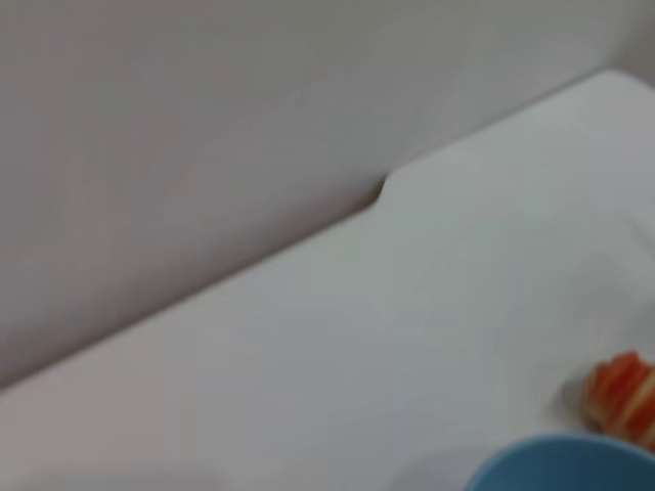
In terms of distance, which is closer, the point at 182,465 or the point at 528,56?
the point at 182,465

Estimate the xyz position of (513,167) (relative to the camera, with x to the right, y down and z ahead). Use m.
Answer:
(0.172, -0.073, 0.561)

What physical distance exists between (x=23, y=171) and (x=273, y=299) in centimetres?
18.0

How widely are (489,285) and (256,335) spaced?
0.578ft

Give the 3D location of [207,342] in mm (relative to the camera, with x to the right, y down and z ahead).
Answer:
(-69, 57, 380)

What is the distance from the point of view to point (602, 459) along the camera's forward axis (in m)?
0.300

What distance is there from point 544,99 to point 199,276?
42.4 centimetres

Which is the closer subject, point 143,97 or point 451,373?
point 143,97

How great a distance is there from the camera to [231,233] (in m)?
0.419

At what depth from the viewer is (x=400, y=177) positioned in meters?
0.523

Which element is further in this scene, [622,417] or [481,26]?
[481,26]

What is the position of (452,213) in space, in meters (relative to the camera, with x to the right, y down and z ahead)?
(0.106, -0.028, 0.502)

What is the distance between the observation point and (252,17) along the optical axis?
306 mm

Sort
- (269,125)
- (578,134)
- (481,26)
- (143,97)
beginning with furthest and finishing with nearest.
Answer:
1. (578,134)
2. (481,26)
3. (269,125)
4. (143,97)

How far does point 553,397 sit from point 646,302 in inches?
5.17

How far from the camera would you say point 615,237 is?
51.2 centimetres

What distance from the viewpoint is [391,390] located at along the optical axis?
1.235 ft

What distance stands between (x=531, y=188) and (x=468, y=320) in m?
0.175

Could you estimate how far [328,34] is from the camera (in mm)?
352

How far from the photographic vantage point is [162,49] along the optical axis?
28.4 cm

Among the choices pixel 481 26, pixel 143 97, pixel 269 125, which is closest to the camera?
pixel 143 97

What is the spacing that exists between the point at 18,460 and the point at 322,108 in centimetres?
26.0

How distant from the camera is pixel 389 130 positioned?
1.546 ft
